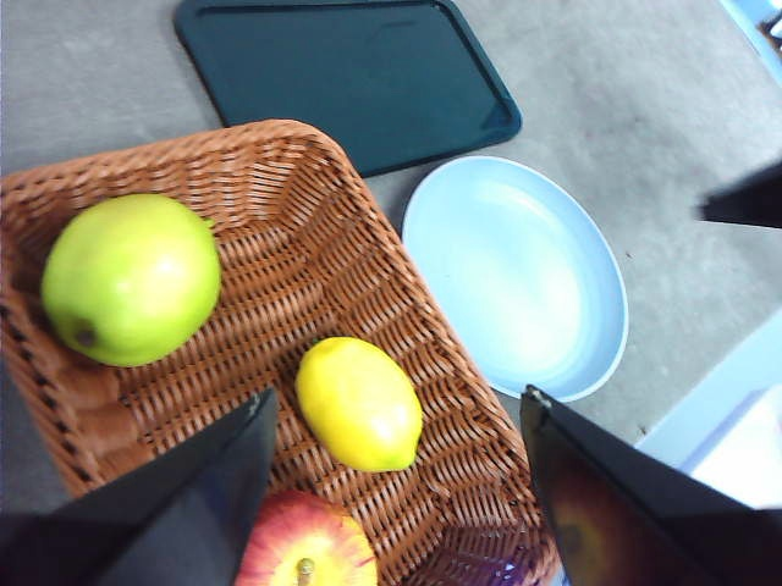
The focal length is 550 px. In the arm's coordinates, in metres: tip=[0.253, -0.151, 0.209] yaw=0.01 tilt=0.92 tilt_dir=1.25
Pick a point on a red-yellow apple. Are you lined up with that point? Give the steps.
Red-yellow apple: pixel (306, 542)
Going straight down, the gripper lands at: (279, 489)
Offset right in the picture ≈ 0.011 m
Offset up in the picture ≈ -0.022 m
Picture right, in the arm's axes = (cos(yaw), sin(yaw)) = (cos(0.01), sin(0.01)) = (1.000, 0.010)
Picture up, in the arm's axes = (-sin(yaw), cos(yaw)) = (-0.010, 1.000)
Move = offset right × picture right + offset up × picture up = 0.011 × (1.000, 0.010) + (-0.022) × (-0.010, 1.000) = (0.011, -0.022) m
New position = tip + move = (0.253, -0.151) + (0.011, -0.022) = (0.264, -0.173) m
Distance to move = √(0.011² + (-0.022)²) = 0.025 m
Lined up (within 0.02 m)? 0.025 ≥ 0.02, so no
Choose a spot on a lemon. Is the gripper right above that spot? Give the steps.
Lemon: pixel (359, 403)
Going straight down, the gripper lands at: (279, 489)
Offset right in the picture ≈ 0.035 m
Offset up in the picture ≈ 0.042 m
Picture right, in the arm's axes = (cos(yaw), sin(yaw)) = (cos(0.01), sin(0.01)) = (1.000, 0.010)
Picture up, in the arm's axes = (-sin(yaw), cos(yaw)) = (-0.010, 1.000)
Move = offset right × picture right + offset up × picture up = 0.035 × (1.000, 0.010) + 0.042 × (-0.010, 1.000) = (0.035, 0.042) m
New position = tip + move = (0.253, -0.151) + (0.035, 0.042) = (0.288, -0.109) m
Distance to move = √(0.035² + 0.042²) = 0.055 m
Lined up (within 0.02 m)? 0.055 ≥ 0.02, so no
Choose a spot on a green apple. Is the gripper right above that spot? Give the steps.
Green apple: pixel (131, 274)
Going straight down, the gripper lands at: (279, 489)
Offset right in the picture ≈ -0.075 m
Offset up in the picture ≈ 0.081 m
Picture right, in the arm's axes = (cos(yaw), sin(yaw)) = (cos(0.01), sin(0.01)) = (1.000, 0.010)
Picture up, in the arm's axes = (-sin(yaw), cos(yaw)) = (-0.010, 1.000)
Move = offset right × picture right + offset up × picture up = -0.075 × (1.000, 0.010) + 0.081 × (-0.010, 1.000) = (-0.076, 0.080) m
New position = tip + move = (0.253, -0.151) + (-0.076, 0.080) = (0.177, -0.071) m
Distance to move = √((-0.076)² + 0.080²) = 0.110 m
Lined up (within 0.02 m)? 0.110 ≥ 0.02, so no
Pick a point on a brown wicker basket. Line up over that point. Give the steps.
Brown wicker basket: pixel (315, 265)
Going straight down, the gripper lands at: (279, 489)
Offset right in the picture ≈ 0.018 m
Offset up in the picture ≈ 0.143 m
Picture right, in the arm's axes = (cos(yaw), sin(yaw)) = (cos(0.01), sin(0.01)) = (1.000, 0.010)
Picture up, in the arm's axes = (-sin(yaw), cos(yaw)) = (-0.010, 1.000)
Move = offset right × picture right + offset up × picture up = 0.018 × (1.000, 0.010) + 0.143 × (-0.010, 1.000) = (0.017, 0.143) m
New position = tip + move = (0.253, -0.151) + (0.017, 0.143) = (0.270, -0.008) m
Distance to move = √(0.017² + 0.143²) = 0.144 m
Lined up to begin with (within 0.02 m)? 0.144 ≥ 0.02, so no
